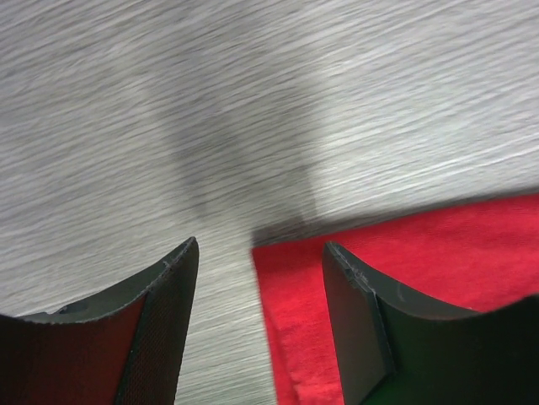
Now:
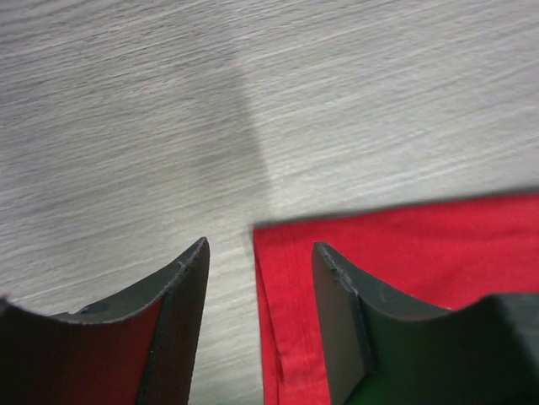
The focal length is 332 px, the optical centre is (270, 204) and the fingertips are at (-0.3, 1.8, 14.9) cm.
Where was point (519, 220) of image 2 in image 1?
out of view
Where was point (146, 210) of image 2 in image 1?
[112, 223]
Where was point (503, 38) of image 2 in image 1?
out of view
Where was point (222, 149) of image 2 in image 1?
[199, 140]
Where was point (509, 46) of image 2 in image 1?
out of view
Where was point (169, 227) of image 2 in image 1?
[144, 241]
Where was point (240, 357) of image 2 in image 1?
[248, 380]
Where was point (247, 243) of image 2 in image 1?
[244, 257]
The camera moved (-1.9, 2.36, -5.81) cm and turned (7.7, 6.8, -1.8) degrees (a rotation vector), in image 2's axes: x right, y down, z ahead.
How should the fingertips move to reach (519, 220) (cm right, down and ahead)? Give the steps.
Match in image 1: out of view, so can't triangulate
Estimated depth ~ 24.0 cm
Right of the camera ~ 18.3 cm
Down from the camera ~ 1.2 cm
Offset = (right, down, depth) - fingertips = (18.3, 1.2, 24.0) - (-0.3, 1.8, 14.9) = (18.6, -0.6, 9.1) cm
Between the fingers? no
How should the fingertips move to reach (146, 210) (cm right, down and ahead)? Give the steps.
Match in image 1: (112, 223)
Lens distortion: small
With the camera's turn undone = (112, 223) rotated by (-7.7, -6.8, 1.8) degrees = (56, 265)
Parallax in x = 56 - 146 = -90 px
Pixels from centre = 56 - 270 = -214 px
Depth = (focal length * move right - pixels from centre * move ahead) / parallax = (332 * (-1.9) - (-214) * (-5.81)) / (-90) = (-630.8 - 1243.34) / (-90) = -1874.14 / (-90) = 20.8 cm
Right of the camera = (x - centre x) * depth / focal length = (146 - 270) * 20.8 / 332 = -7.8 cm
Down from the camera = (y - centre y) * depth / focal length = (210 - 204) * 20.8 / 332 = 0.4 cm
Offset = (right, down, depth) - fingertips = (-7.8, 0.4, 20.8) - (-0.3, 1.8, 14.9) = (-7.5, -1.4, 5.9) cm
Between the fingers? no
